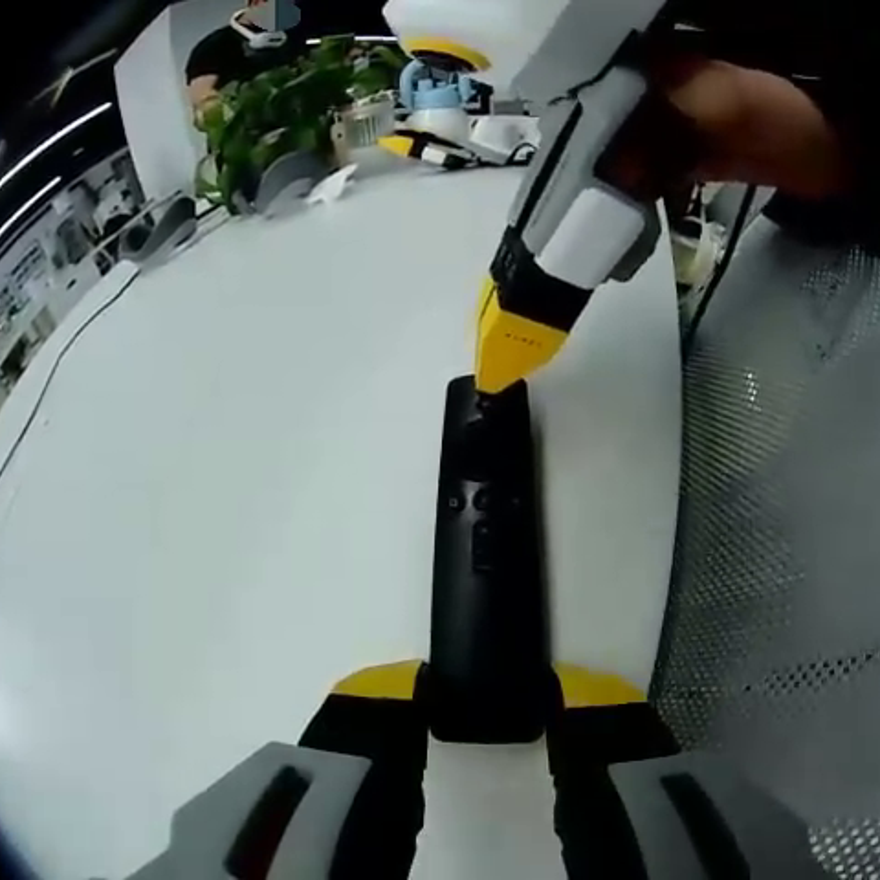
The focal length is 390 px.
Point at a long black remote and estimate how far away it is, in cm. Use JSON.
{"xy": [490, 670], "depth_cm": 10.2}
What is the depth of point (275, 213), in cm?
38.1
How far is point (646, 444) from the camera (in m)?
0.172
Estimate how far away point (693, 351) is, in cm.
19.6
